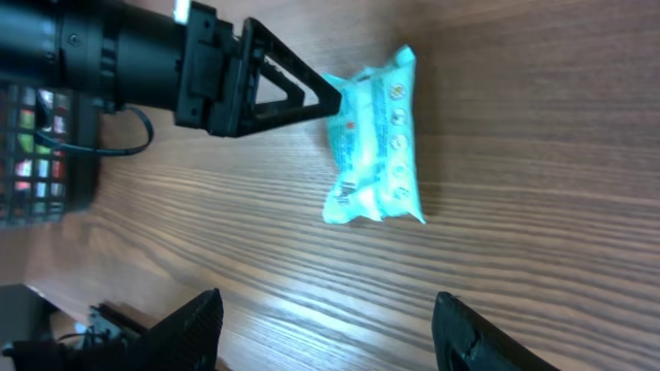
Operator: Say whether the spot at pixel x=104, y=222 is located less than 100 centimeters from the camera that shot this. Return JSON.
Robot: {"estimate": true}
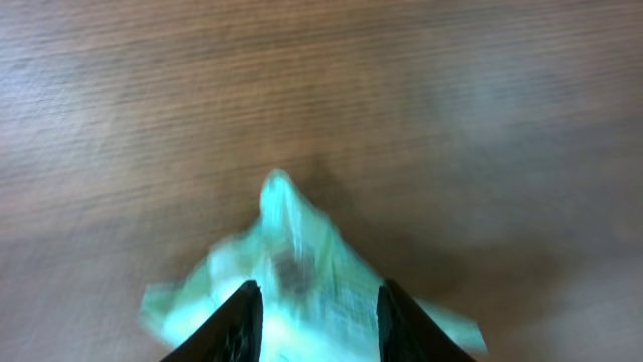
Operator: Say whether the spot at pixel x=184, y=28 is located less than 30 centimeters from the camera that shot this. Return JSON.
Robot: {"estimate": true}
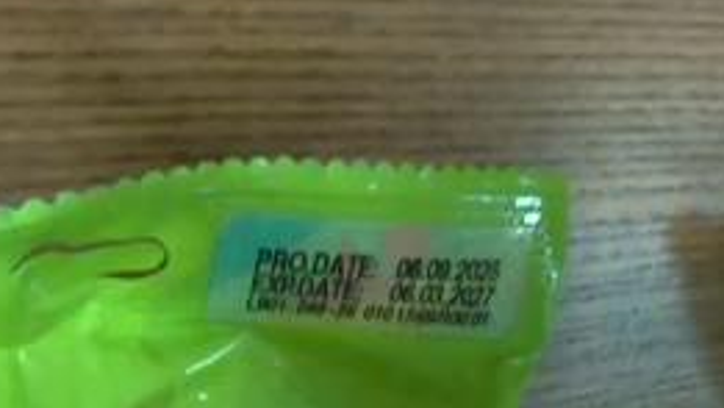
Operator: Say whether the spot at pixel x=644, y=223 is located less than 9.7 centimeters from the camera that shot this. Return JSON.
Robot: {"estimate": false}
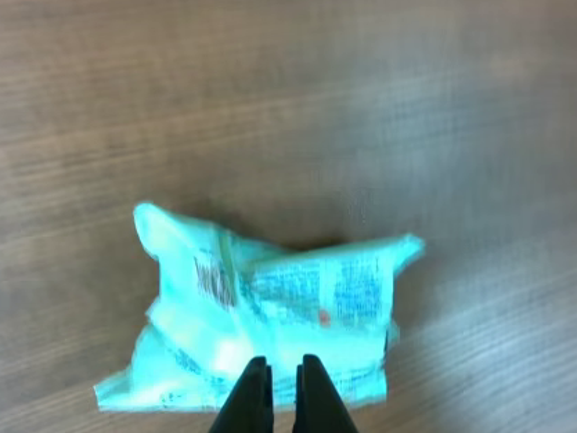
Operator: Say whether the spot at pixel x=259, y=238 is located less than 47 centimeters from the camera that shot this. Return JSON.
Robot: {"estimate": true}
